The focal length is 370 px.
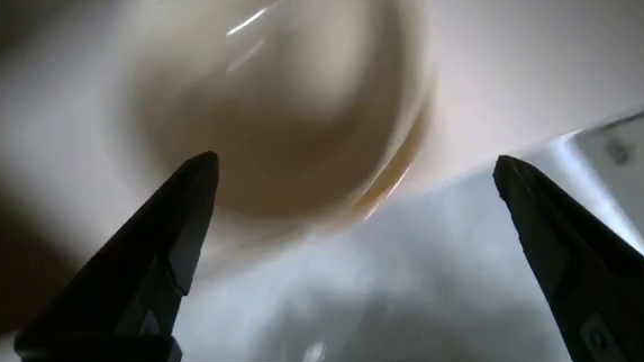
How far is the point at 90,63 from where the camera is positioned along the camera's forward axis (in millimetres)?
311

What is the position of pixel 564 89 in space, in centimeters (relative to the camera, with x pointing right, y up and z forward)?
(13.3, 5.0, 19.5)

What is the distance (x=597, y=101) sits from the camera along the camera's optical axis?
189 millimetres

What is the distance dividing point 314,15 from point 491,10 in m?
0.112

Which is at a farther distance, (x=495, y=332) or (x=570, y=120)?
(x=495, y=332)

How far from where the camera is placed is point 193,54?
27.9cm

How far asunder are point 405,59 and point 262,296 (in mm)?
573

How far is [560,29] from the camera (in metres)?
0.196

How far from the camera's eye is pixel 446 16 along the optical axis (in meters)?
0.217

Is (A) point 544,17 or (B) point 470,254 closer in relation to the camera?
(A) point 544,17

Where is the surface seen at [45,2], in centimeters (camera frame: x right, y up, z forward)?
(-24.6, 15.9, 32.8)

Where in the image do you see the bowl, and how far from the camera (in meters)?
[278, 106], 0.263 meters

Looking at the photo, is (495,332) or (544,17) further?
(495,332)

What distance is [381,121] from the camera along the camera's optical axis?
0.779 feet

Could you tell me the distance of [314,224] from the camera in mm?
253

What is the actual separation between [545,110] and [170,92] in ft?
0.850

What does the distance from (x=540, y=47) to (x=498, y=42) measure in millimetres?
22

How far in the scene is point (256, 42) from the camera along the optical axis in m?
0.262
